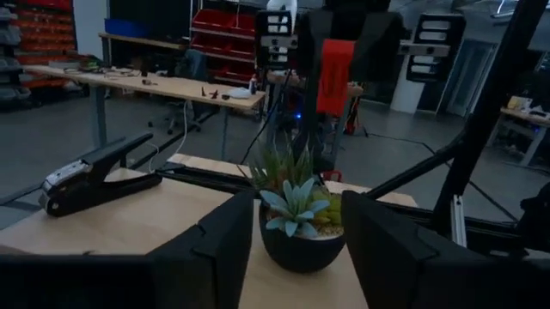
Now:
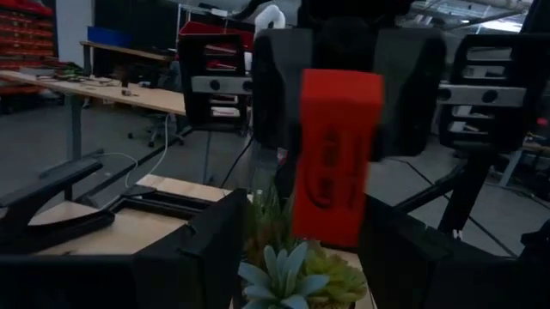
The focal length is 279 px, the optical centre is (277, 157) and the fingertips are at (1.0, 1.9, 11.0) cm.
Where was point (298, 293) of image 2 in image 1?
[309, 210]
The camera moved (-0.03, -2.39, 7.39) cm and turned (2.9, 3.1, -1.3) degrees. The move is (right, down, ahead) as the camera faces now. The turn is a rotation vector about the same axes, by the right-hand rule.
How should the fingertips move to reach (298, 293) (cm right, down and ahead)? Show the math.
In image 1: (309, 210)
Lens distortion: small
With the camera's turn undone = (309, 210) rotated by (-2.9, -3.1, 1.3) degrees = (293, 225)
Shift in y = 225 − 293 = -68 px
Pixels from centre = 225 − 157 = 68 px
Depth = (focal length × move down − pixels from centre × move ahead) / shift = (279 × (-2.39) − 68 × 7.39) / (-68) = (-666.81 − 502.52) / (-68) = -1169.33 / (-68) = 17.2 cm
Right of the camera = (x − centre x) × depth / focal length = (298 − 277) × 17.2 / 279 = 1.3 cm
Down from the camera = (y − centre y) × depth / focal length = (293 − 157) × 17.2 / 279 = 8.4 cm
Offset = (right, down, depth) − fingertips = (1.3, 8.4, 17.2) − (1.0, 1.9, 11.0) = (0.3, 6.5, 6.2) cm
Between the fingers? no
